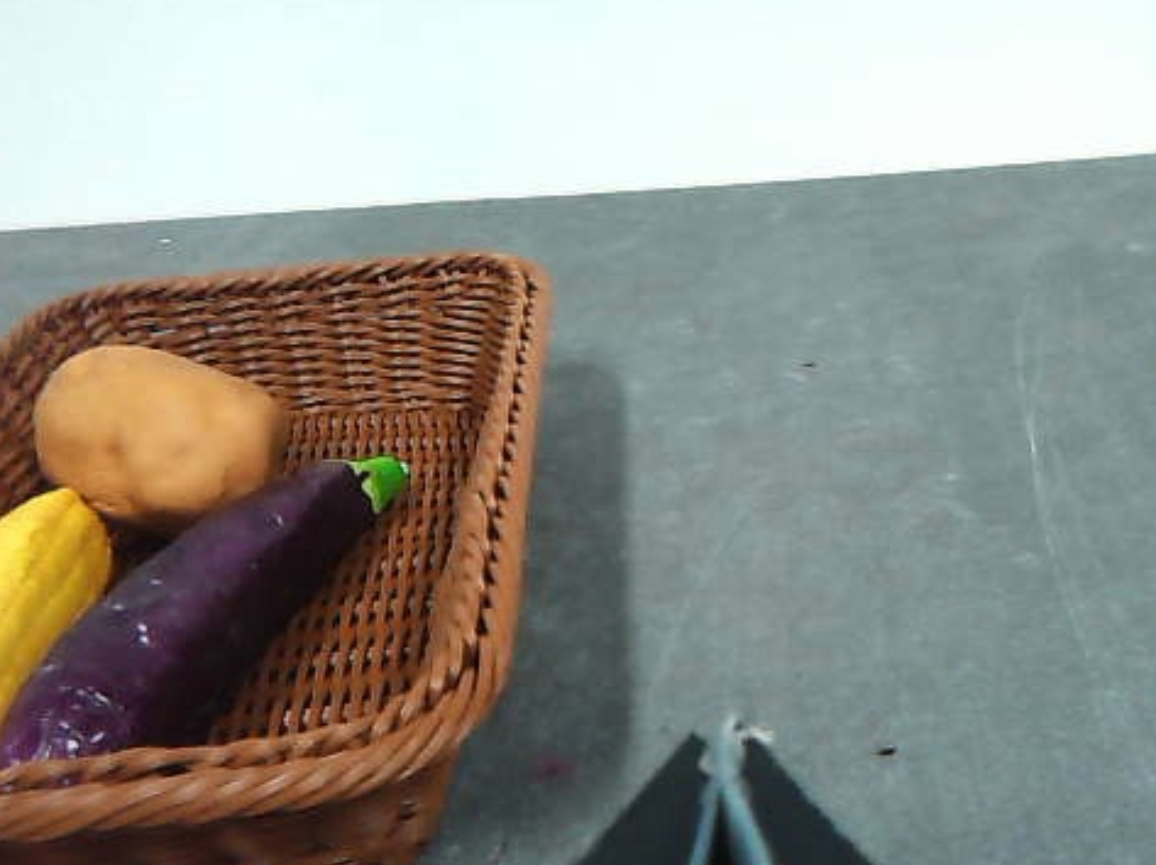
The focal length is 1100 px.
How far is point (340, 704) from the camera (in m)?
0.305
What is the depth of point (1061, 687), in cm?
31.2
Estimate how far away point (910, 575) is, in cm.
36.0
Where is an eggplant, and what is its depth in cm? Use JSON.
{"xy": [174, 621], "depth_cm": 27.5}
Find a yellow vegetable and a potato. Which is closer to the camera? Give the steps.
Yellow vegetable: pixel (3, 621), depth ≈ 28.0 cm
Potato: pixel (155, 433), depth ≈ 33.0 cm
Compare the depths: 28.0 < 33.0
Answer: yellow vegetable
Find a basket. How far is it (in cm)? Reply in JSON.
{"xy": [502, 487], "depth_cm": 29.7}
